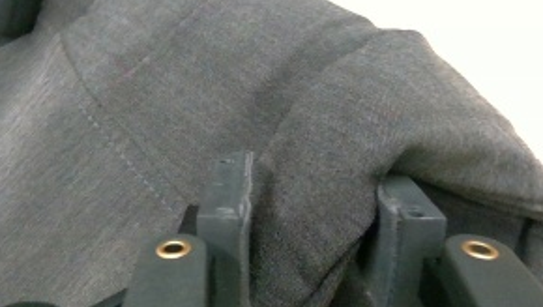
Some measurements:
**Which object has the greater depth, the point at (6, 199) or the point at (322, 178)?**
The point at (6, 199)

**the depth at the cloth at (150, 73)? Roughly is fine.**
About 0.13 metres

**The point at (68, 270) is how far from the camera? Roughly is fine.**
About 0.10 metres

**The point at (143, 57) and the point at (425, 304): which is further from the camera?**
The point at (143, 57)

**Is the point at (34, 178) or the point at (366, 169) the nearer one?**
The point at (366, 169)

**If I drew a straight line from the point at (322, 178) to the cloth at (150, 73), how long would it be? Roughly is fine.**
About 0.07 metres

**For the log: distance between the point at (143, 57) and the point at (366, 169)? Roughly is fine.**
About 0.08 metres

